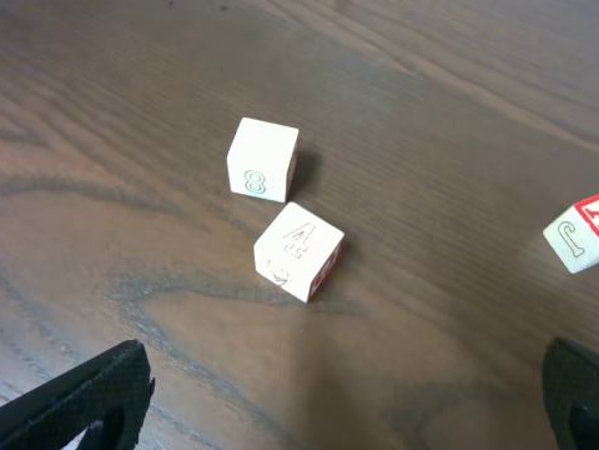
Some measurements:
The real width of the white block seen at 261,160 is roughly 31 millimetres.
